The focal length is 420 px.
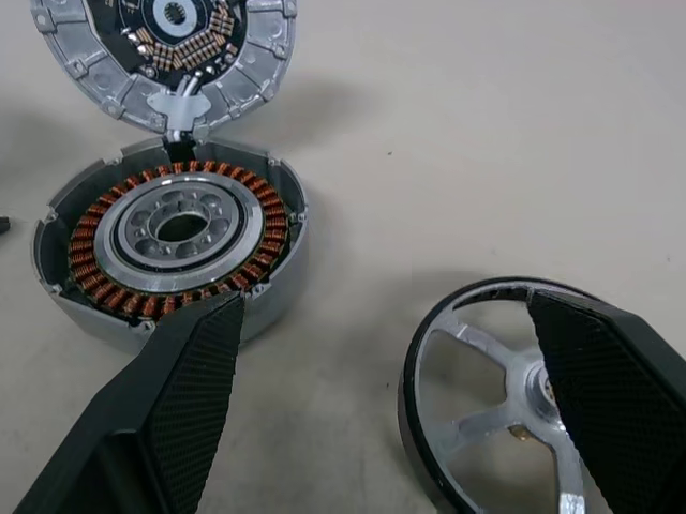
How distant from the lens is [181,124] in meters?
0.168

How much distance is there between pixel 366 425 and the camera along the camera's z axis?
0.130m

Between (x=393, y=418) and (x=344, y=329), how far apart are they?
34 mm

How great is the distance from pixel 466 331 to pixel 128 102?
0.148 meters

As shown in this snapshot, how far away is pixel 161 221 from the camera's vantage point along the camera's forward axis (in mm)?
153

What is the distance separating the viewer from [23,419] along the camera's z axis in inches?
4.95

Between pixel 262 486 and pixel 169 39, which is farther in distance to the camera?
pixel 169 39

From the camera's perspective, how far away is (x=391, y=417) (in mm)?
132

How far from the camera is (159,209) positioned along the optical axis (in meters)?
0.151

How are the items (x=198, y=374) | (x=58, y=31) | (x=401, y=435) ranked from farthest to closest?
(x=58, y=31)
(x=401, y=435)
(x=198, y=374)

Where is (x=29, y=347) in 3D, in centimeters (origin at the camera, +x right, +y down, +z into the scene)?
(-10.3, 3.0, 14.0)

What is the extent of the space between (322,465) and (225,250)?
74 millimetres

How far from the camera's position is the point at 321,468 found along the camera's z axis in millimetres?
122

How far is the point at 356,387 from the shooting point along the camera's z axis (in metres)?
0.137

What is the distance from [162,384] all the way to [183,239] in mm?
105

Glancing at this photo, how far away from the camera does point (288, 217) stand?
16.0cm

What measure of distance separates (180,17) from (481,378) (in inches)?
6.68

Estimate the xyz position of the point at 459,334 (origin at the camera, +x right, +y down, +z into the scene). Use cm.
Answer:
(3.6, 2.3, 12.5)

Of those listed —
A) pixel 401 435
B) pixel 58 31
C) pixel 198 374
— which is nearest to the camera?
pixel 198 374

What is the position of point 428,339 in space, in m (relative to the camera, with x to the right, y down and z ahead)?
(0.026, 0.024, 0.125)

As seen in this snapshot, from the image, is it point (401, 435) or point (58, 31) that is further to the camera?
point (58, 31)

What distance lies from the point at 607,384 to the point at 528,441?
0.068m

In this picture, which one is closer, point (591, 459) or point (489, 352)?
point (591, 459)
